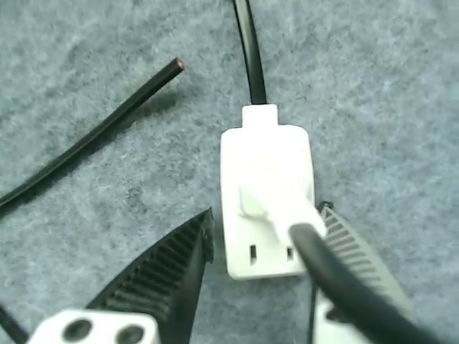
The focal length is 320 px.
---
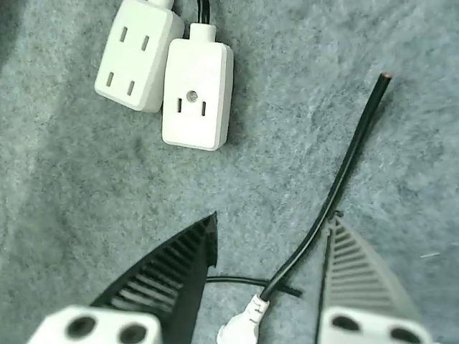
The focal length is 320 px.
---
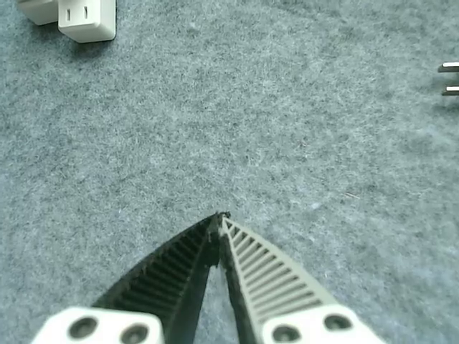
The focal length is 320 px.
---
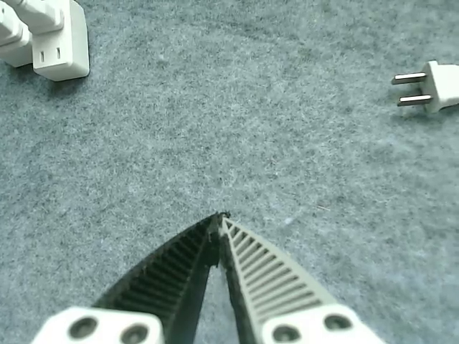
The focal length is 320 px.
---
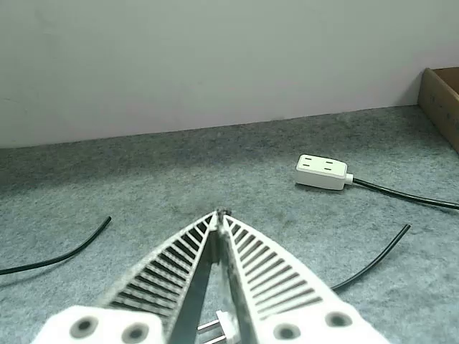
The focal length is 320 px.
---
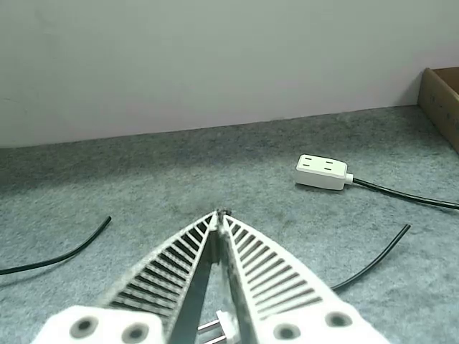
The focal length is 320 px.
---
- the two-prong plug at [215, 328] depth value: 222 millimetres
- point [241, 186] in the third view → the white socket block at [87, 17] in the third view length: 136 millimetres
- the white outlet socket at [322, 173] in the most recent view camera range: 323 millimetres
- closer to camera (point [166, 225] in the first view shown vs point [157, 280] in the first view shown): Point [157, 280] in the first view shown
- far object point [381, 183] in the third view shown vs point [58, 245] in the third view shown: Point [58, 245] in the third view shown
